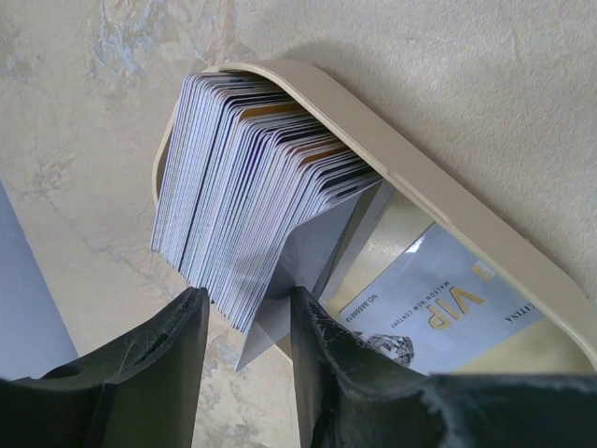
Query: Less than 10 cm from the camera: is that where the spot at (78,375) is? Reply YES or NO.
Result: YES.
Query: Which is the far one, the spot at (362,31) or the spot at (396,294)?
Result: The spot at (396,294), I'd say.
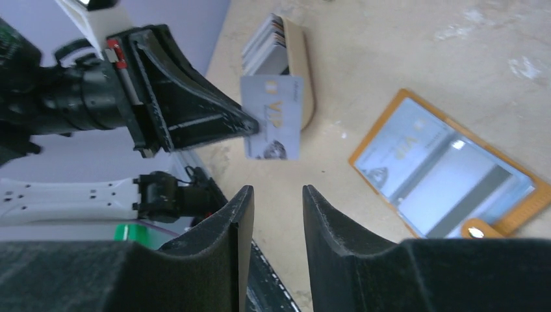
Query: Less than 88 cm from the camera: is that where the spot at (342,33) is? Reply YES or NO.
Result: YES.
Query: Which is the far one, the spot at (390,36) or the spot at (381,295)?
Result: The spot at (390,36), I'd say.
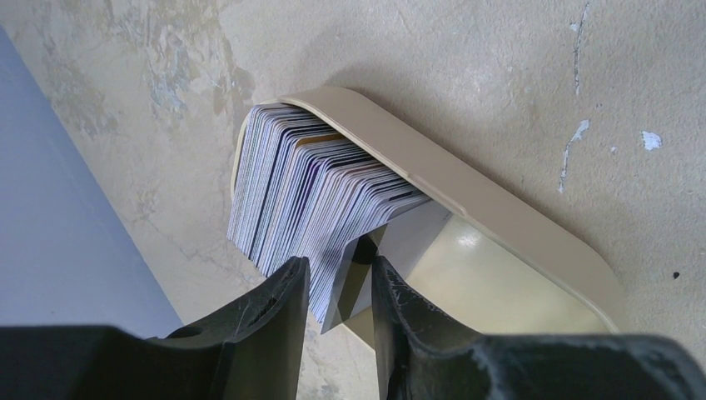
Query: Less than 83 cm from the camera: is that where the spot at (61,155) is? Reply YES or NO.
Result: YES.
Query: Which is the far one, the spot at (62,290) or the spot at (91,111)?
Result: The spot at (62,290), I'd say.
